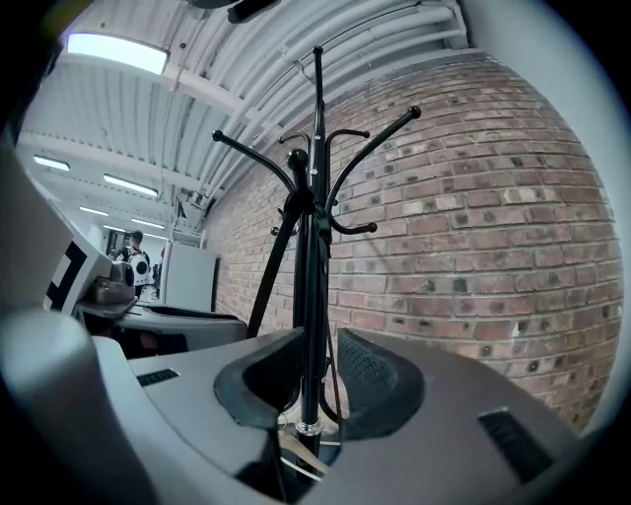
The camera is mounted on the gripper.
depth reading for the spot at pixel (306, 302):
20 centimetres
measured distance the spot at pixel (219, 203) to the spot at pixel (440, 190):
294 centimetres
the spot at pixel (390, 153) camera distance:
48 centimetres
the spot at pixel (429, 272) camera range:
36 centimetres
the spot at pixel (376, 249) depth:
47 centimetres
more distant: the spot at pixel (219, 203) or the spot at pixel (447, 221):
The spot at pixel (219, 203)
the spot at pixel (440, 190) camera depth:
36 centimetres
